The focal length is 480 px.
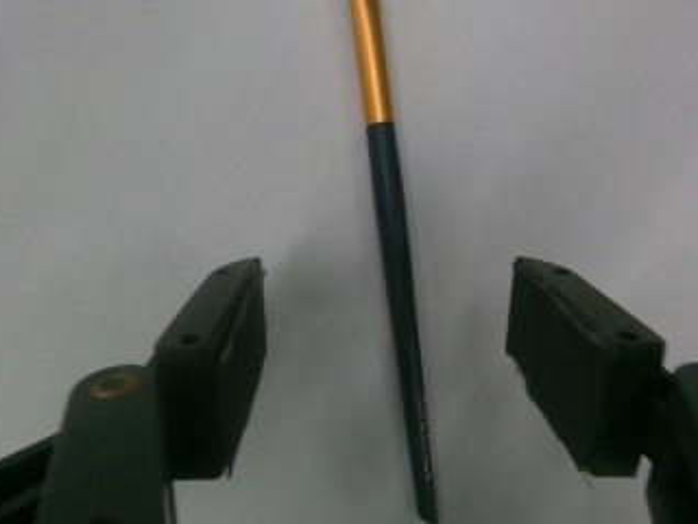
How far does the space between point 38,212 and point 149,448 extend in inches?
3.77

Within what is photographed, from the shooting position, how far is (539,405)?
8.9cm

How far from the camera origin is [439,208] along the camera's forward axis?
0.423ft

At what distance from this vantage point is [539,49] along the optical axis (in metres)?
0.128

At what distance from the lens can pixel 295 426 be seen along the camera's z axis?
0.129 metres

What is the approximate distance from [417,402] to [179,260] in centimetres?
7.4

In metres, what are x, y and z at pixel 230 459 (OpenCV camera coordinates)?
(-0.018, 0.030, 0.072)

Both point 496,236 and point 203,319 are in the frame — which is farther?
point 496,236

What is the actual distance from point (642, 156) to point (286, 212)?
0.100 m

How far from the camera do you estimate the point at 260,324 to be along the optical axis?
0.317ft

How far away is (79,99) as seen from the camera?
0.395ft

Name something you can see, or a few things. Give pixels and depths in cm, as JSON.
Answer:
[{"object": "handle", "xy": [393, 219], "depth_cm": 12.3}]

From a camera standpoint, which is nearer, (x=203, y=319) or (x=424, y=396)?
(x=203, y=319)

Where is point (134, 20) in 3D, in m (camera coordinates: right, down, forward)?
(-0.055, -0.062, 0.120)

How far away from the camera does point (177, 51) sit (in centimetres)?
12.2

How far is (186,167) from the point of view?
123 millimetres
